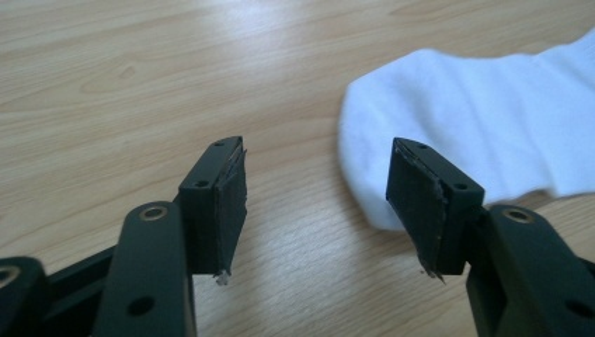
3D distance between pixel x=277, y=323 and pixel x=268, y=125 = 3.3 inches
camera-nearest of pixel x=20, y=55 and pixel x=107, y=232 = Pixel x=107, y=232
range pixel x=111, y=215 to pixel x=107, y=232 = 0.3 inches
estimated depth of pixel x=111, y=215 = 4.8 inches
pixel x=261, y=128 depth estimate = 5.6 inches
